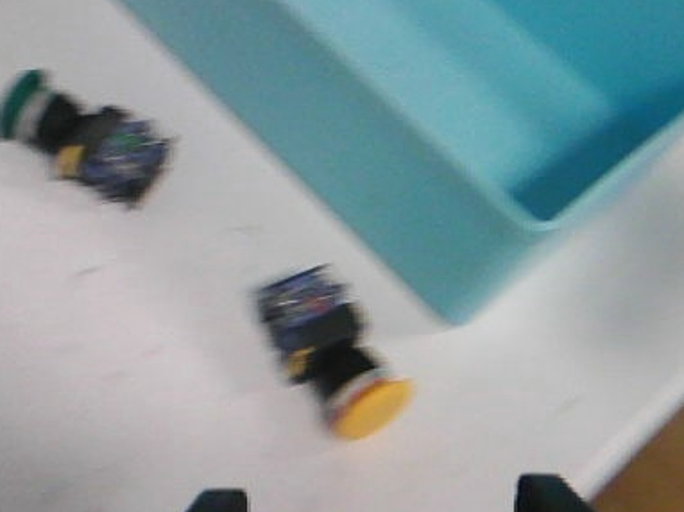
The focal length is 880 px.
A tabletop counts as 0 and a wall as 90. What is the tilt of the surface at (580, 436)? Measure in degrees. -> About 0 degrees.
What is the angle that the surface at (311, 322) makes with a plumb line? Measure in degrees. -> About 86 degrees.
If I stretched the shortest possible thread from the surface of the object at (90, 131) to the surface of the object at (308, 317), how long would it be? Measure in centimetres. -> About 10.3cm.
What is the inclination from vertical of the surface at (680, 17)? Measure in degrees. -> About 1 degree.
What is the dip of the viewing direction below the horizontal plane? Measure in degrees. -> About 53 degrees.
